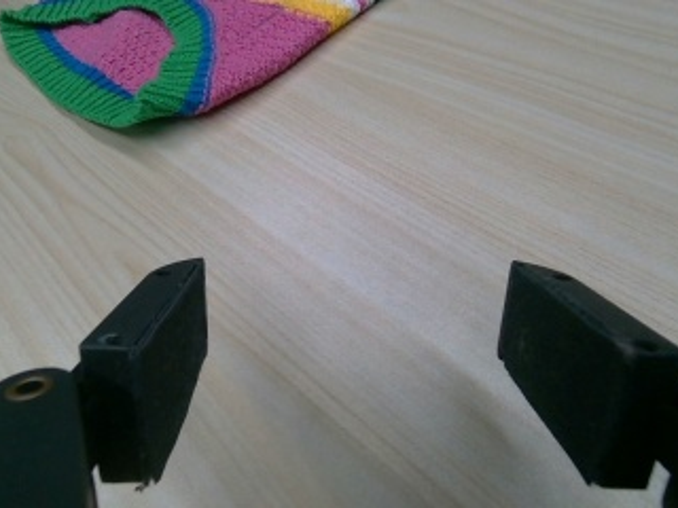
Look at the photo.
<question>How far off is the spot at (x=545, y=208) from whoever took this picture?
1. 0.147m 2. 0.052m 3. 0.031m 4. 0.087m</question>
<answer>1</answer>
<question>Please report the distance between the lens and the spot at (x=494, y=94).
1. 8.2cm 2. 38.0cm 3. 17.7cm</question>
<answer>3</answer>
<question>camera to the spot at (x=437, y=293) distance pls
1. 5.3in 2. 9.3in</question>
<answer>1</answer>
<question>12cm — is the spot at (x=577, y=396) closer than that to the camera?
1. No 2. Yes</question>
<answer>2</answer>
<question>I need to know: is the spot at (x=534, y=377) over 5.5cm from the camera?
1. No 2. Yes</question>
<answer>2</answer>
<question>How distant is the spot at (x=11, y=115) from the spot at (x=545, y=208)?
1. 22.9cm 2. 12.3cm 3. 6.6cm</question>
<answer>1</answer>
